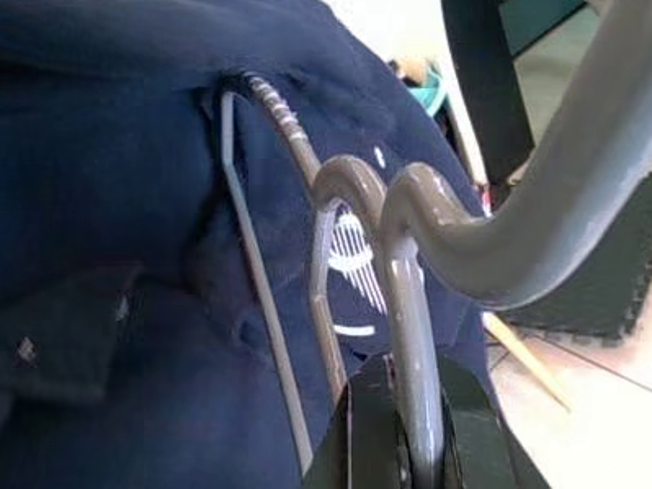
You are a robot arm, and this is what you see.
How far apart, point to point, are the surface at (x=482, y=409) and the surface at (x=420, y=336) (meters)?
0.012 meters

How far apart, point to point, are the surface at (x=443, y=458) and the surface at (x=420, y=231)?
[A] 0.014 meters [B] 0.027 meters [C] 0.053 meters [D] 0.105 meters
[B] 0.027 meters

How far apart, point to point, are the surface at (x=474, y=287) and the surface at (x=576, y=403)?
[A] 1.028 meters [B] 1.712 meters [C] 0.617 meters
[A] 1.028 meters

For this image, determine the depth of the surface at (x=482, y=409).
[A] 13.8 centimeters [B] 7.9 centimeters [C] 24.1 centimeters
[B] 7.9 centimeters

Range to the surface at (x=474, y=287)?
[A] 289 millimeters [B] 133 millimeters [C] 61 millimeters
[C] 61 millimeters

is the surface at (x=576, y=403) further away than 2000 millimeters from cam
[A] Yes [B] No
[B] No

